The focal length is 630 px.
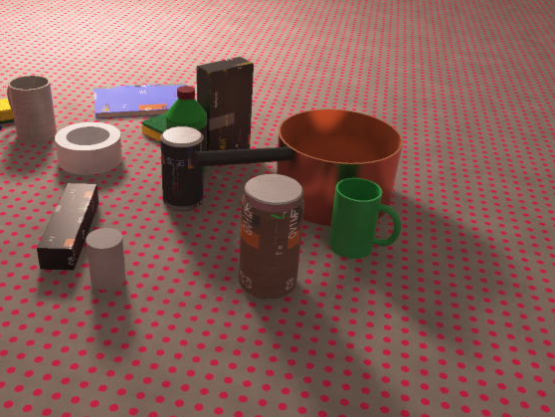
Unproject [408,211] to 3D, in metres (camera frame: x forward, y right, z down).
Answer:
(1.055, 0.216, 0.005)

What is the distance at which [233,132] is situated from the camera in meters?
1.145

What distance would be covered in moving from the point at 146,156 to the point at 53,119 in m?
0.201

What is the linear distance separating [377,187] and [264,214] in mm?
222

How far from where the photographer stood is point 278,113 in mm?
1355

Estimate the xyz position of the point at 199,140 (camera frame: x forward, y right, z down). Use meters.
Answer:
(0.962, -0.119, -0.104)

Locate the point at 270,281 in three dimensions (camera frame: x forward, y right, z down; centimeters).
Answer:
(82.2, -1.0, 9.4)

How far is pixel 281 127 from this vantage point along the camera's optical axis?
3.423ft

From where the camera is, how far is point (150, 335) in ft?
2.540

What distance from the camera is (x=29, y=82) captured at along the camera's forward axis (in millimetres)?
1182

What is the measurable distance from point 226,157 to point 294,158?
0.406ft

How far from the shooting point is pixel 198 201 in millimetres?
1013

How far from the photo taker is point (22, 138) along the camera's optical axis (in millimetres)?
1176

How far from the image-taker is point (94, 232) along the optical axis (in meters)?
0.832

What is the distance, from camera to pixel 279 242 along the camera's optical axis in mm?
791
